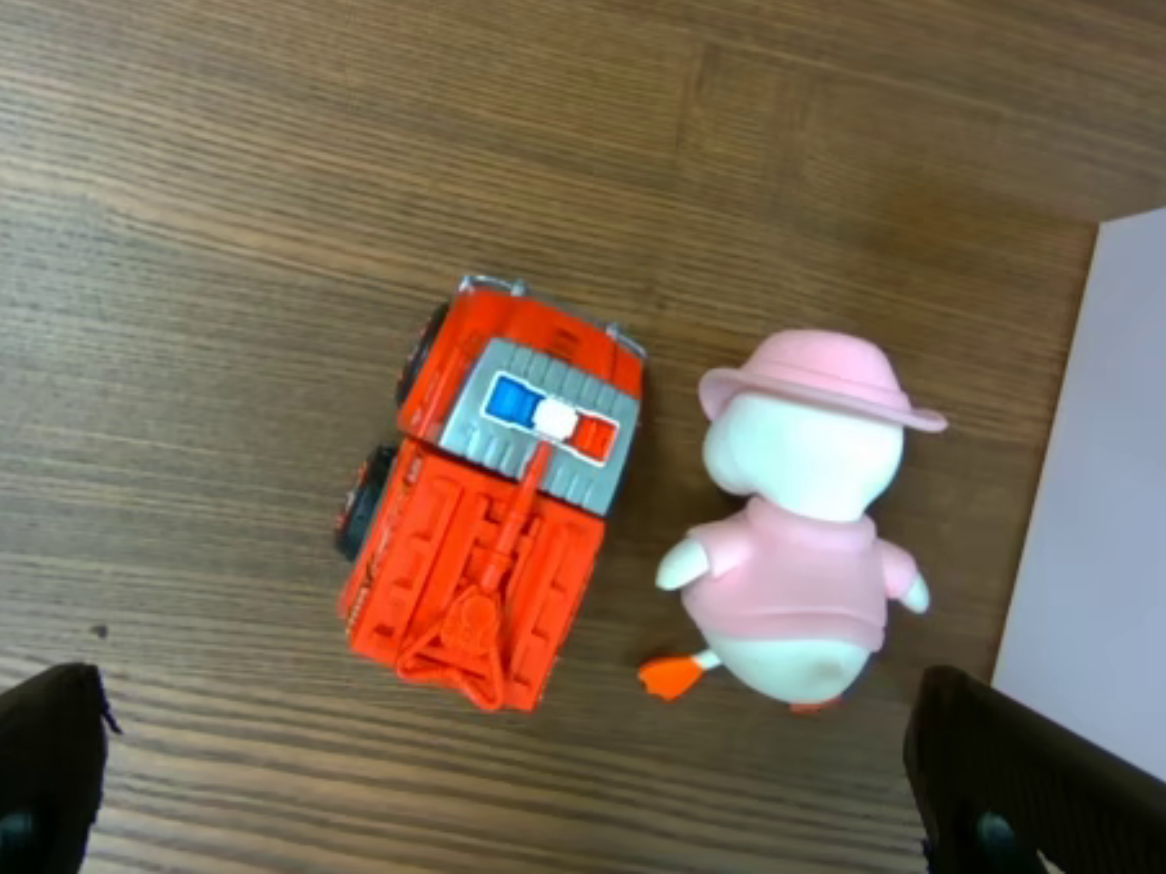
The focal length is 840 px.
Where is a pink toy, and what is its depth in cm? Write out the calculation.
Position in the image: (788, 573)
Opposite edges: (773, 698), (838, 332)
Span in the image = √((838 - 773)² + (698 - 332)²) = 372 px
Real span ≈ 10.0 cm
Depth = focal length × real span / span in the image = 840 × 10.0 / 372 = 22.6 cm
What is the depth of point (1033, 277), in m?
0.28
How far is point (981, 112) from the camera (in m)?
0.28
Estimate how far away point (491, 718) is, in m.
0.25
